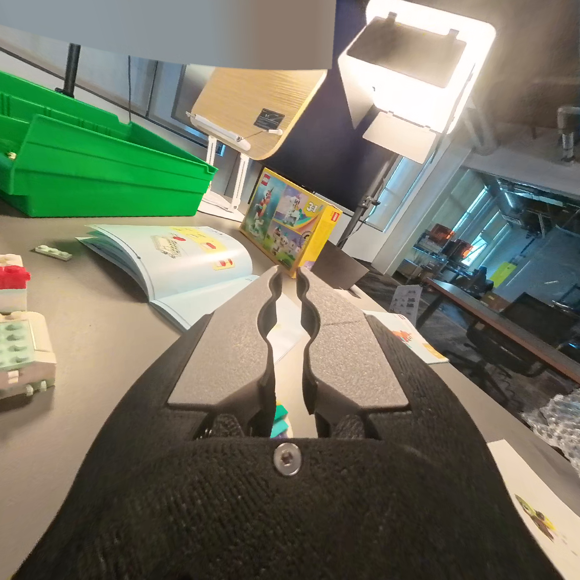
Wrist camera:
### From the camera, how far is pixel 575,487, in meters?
0.285 meters or so.

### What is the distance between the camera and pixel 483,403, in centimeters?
It's 36.4 centimeters away.

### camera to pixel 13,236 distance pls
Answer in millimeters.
221 millimeters, roughly.

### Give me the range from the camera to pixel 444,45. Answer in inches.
14.3 inches, roughly.

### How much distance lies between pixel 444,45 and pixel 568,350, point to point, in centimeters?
Best guess: 584.0 centimeters.

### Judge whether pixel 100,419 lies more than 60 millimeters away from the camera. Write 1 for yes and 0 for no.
1

